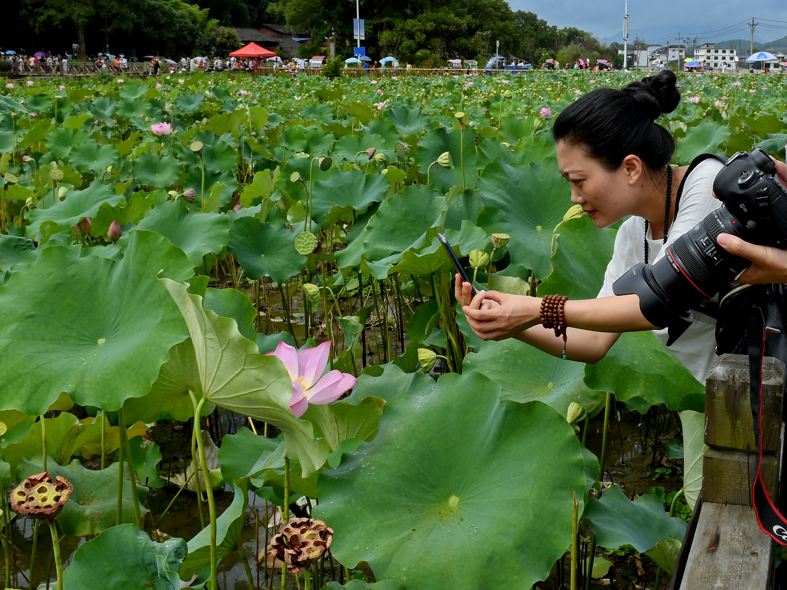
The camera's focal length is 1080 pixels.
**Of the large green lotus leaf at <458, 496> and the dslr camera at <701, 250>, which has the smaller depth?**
dslr camera

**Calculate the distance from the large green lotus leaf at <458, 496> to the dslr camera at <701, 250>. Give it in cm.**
60

